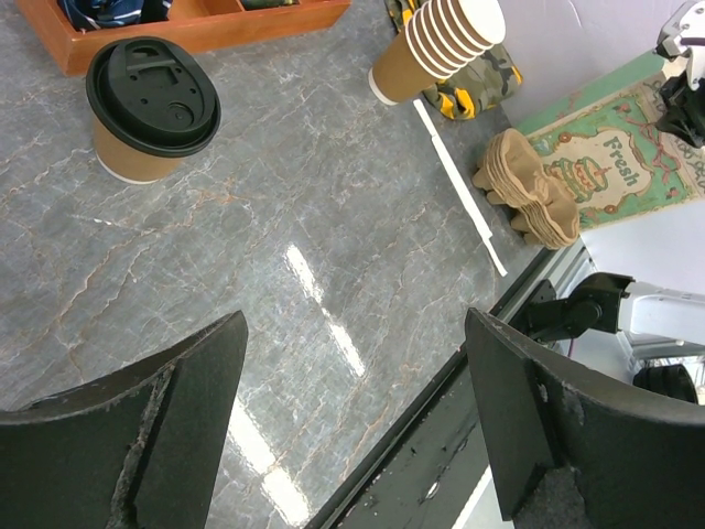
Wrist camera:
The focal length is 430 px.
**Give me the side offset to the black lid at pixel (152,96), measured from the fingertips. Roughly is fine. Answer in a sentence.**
Centering the tool tip on the black lid at pixel (152,96) calls for a sideways translation of 5 inches to the left.

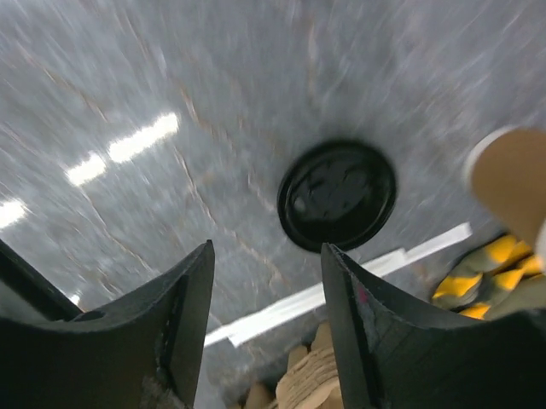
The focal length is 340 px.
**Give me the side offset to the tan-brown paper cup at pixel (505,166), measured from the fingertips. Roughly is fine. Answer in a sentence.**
Centering the tool tip on the tan-brown paper cup at pixel (505,166) calls for a sideways translation of 6 inches to the right.

